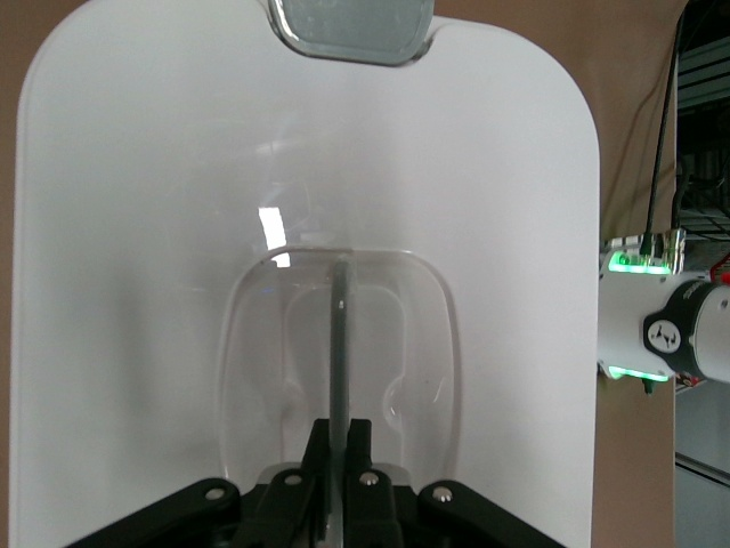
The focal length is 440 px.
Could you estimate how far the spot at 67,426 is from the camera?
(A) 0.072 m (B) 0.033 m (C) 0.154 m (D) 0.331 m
C
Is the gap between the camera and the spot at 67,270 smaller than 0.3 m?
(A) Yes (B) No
A
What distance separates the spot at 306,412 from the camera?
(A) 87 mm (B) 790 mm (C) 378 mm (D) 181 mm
D
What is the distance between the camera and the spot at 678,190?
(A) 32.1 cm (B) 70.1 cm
B
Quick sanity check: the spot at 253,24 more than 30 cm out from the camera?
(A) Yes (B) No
B
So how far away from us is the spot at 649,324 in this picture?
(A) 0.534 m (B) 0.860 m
A
